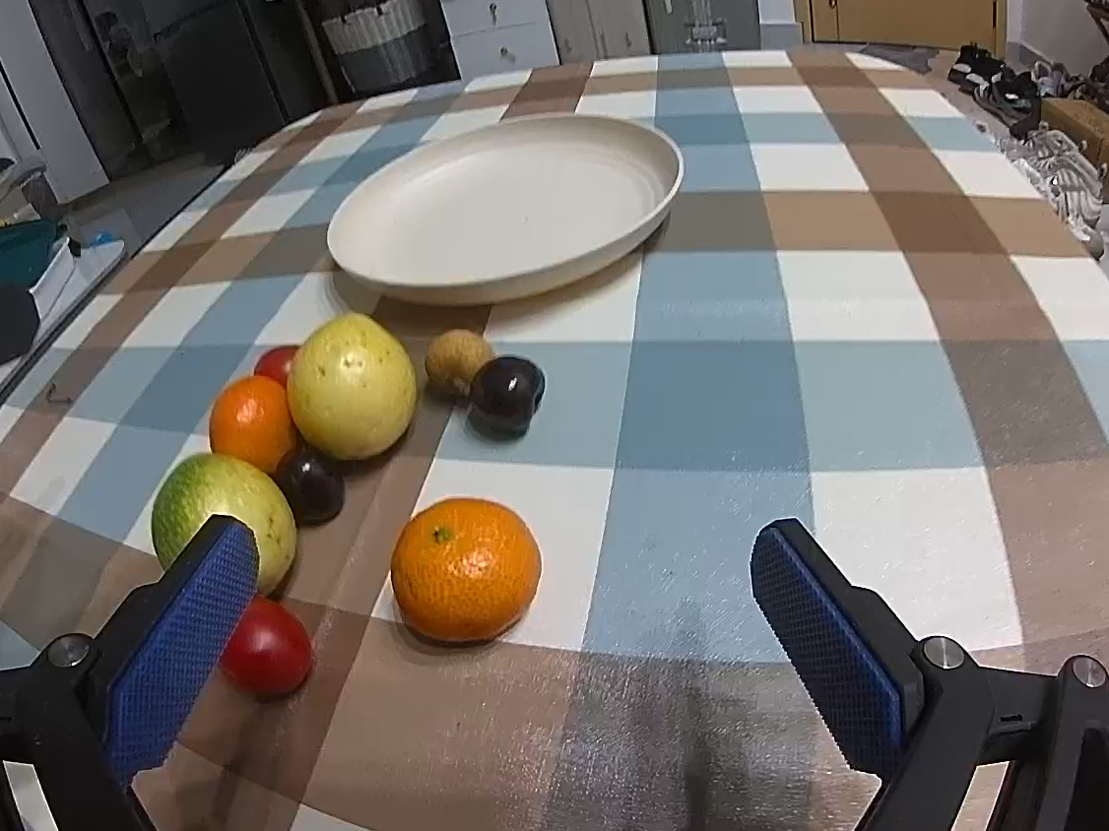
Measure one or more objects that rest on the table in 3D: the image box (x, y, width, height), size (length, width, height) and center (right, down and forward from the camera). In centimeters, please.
dark purple fruit: [470, 355, 75, 82]; [2.6, 1.8, 2.2]; [-1.7, -0.4, 21.7] cm

